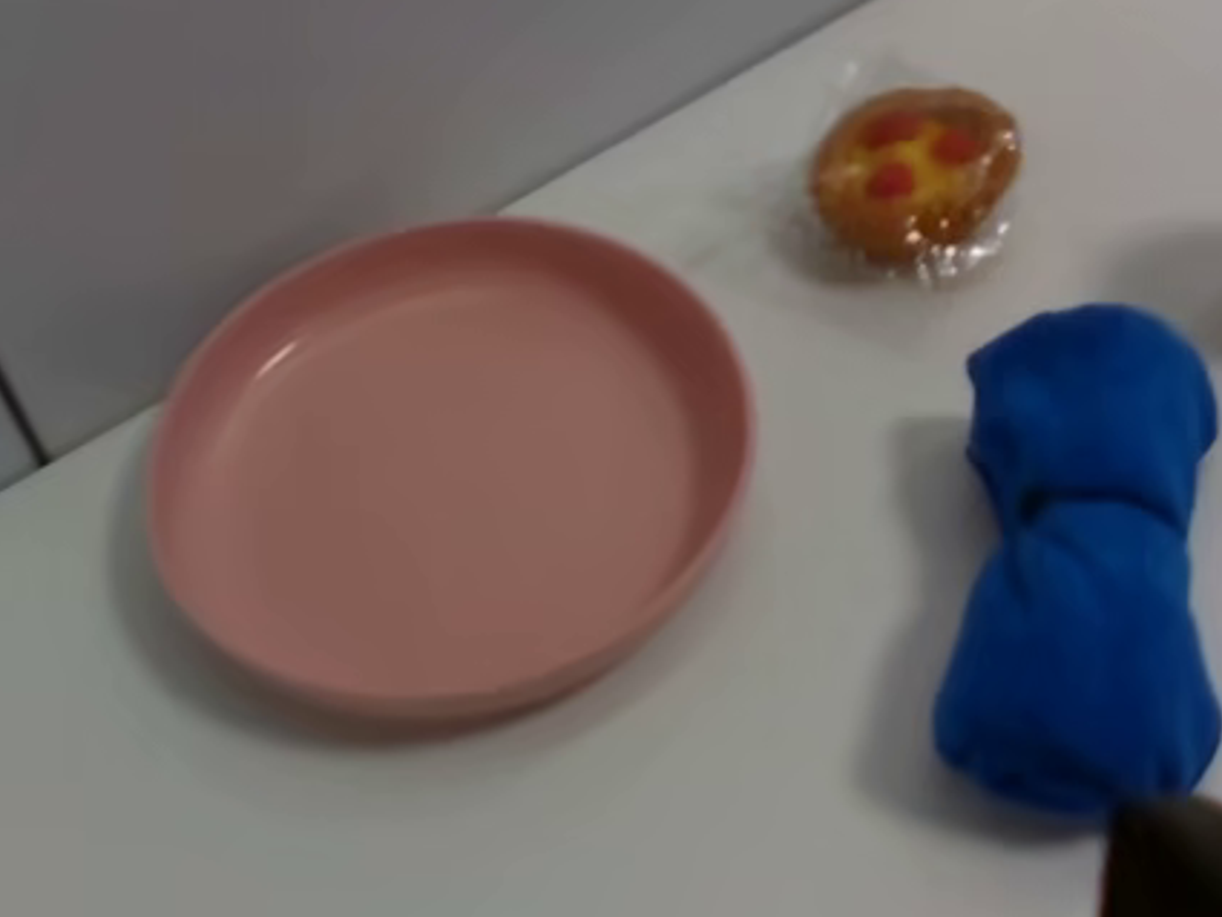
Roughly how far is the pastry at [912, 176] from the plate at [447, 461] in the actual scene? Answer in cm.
Roughly 19 centimetres.
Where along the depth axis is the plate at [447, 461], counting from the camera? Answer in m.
Roughly 0.57 metres.
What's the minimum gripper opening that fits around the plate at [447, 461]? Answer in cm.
Roughly 20 centimetres.
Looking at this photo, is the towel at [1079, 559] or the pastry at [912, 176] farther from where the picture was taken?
The pastry.
